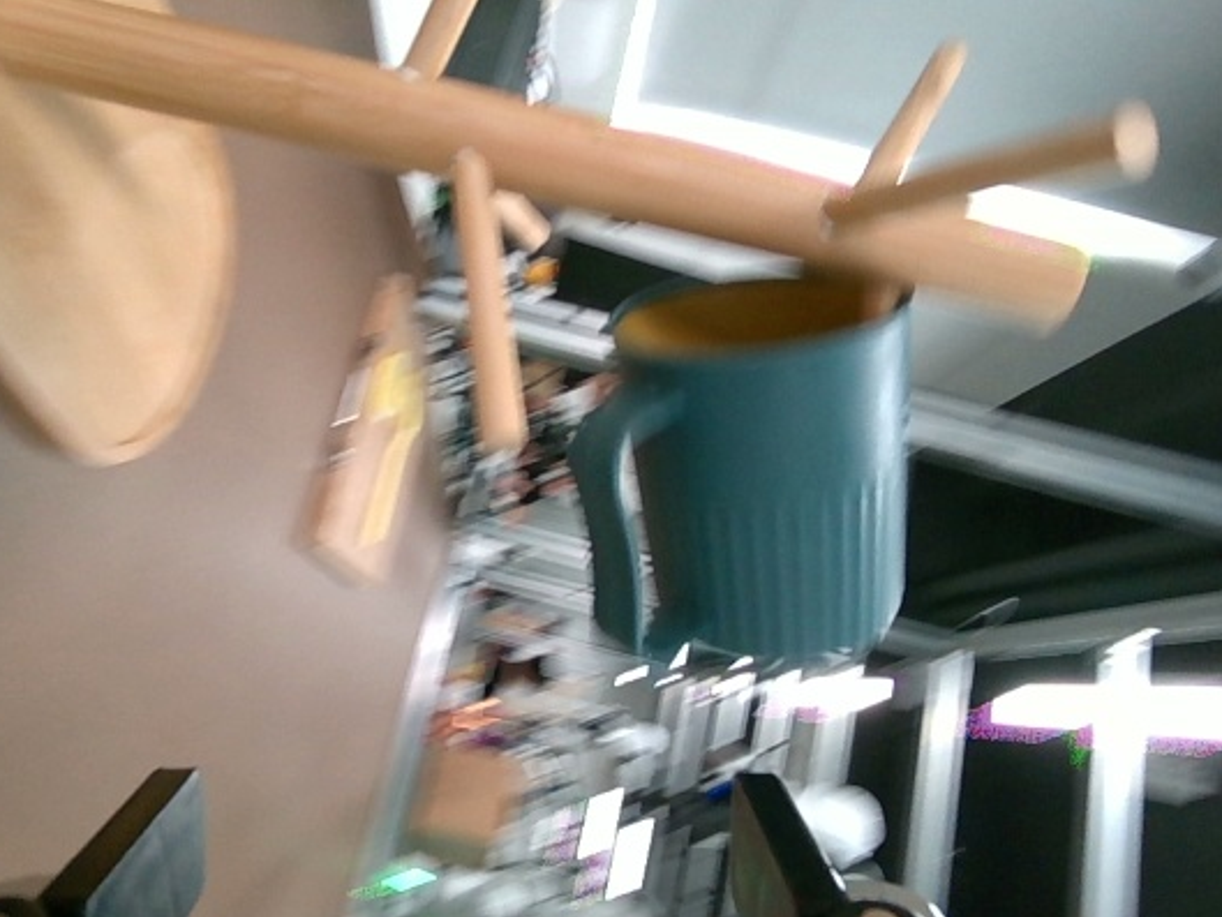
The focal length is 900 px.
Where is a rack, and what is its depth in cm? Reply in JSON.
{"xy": [35, 188], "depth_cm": 25.6}
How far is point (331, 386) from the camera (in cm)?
67.7
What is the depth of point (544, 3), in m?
0.87
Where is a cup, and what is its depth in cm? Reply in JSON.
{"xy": [775, 474], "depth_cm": 21.3}
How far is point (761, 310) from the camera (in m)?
0.24
